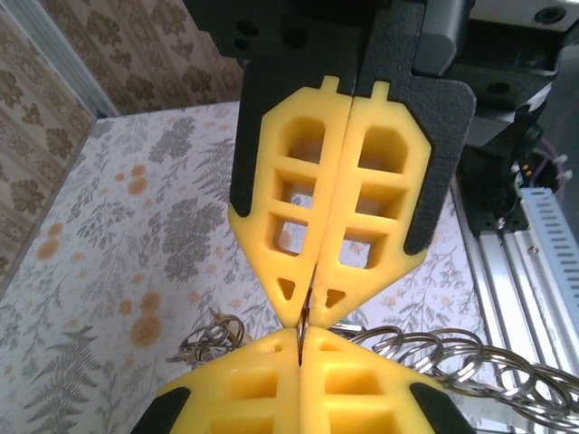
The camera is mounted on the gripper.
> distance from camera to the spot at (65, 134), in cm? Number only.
75.4
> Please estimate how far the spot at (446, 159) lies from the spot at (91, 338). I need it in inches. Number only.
21.6
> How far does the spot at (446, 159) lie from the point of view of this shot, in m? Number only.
0.079
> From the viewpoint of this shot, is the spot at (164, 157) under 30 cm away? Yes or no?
No
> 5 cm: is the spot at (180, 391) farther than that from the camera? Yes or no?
Yes
